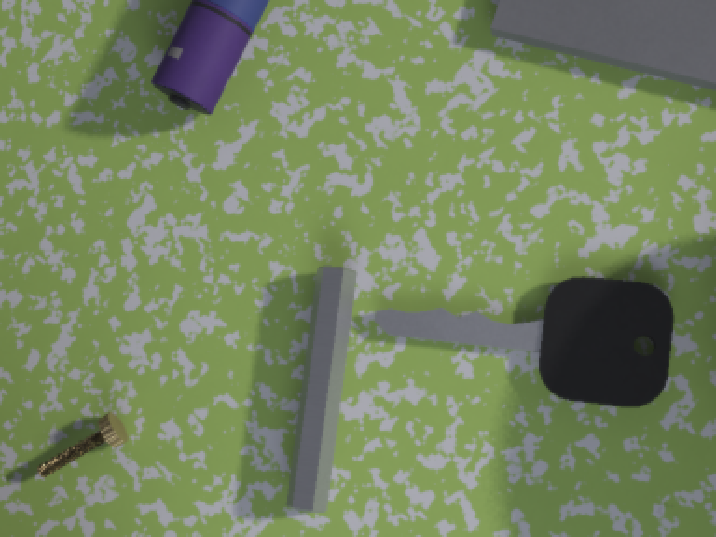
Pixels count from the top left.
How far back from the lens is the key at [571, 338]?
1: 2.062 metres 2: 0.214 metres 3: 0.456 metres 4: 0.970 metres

2

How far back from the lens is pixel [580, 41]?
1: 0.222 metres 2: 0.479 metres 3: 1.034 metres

1

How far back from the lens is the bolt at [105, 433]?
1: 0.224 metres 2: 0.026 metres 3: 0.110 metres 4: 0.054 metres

1

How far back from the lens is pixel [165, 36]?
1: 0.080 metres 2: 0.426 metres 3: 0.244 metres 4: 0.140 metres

3

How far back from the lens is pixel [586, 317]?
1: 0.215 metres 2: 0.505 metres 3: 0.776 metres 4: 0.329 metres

1

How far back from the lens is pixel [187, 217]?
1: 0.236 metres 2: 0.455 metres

1

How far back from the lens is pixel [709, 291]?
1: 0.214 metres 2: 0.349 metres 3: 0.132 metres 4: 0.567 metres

1

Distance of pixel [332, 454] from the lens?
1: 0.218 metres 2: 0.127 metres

1

